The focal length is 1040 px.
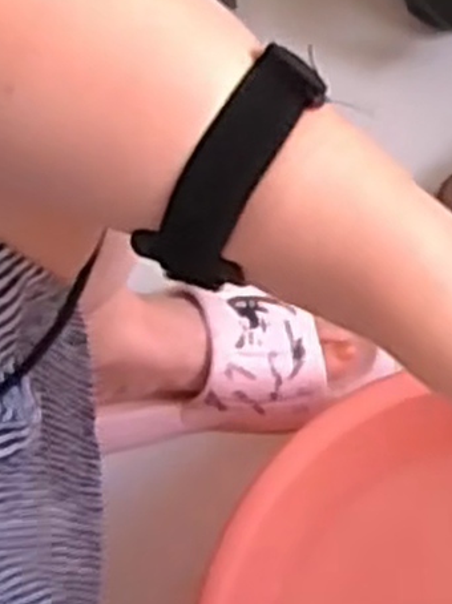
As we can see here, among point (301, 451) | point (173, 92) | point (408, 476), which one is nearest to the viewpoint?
point (173, 92)

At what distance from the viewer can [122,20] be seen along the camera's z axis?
27.7cm

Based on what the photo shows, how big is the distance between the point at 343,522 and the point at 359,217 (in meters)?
0.467

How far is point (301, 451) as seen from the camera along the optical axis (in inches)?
25.19

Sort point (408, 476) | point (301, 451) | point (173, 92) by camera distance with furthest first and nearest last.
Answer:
point (408, 476)
point (301, 451)
point (173, 92)

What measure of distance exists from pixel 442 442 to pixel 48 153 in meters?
0.478

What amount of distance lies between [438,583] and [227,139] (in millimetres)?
496

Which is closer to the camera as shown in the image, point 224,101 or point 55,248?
point 224,101

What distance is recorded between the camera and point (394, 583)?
0.713m

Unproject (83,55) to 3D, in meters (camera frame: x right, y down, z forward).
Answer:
(-0.038, -0.066, 0.277)

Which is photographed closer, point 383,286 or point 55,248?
point 383,286

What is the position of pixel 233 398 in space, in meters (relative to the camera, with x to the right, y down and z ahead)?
(0.005, 0.066, 0.726)

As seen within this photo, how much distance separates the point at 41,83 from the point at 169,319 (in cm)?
44.3

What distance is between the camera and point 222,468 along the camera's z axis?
31.01 inches

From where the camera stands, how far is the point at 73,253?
0.405 meters

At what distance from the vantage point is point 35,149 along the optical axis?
0.959ft

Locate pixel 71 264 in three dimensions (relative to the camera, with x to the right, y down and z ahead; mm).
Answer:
(-60, -15, 409)

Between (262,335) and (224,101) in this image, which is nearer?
(224,101)

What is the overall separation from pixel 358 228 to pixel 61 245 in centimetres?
14.9

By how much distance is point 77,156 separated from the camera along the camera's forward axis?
29.0 cm

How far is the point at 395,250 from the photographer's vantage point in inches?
11.15

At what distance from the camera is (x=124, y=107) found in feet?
0.924

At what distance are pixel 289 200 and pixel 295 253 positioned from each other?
0.049 feet
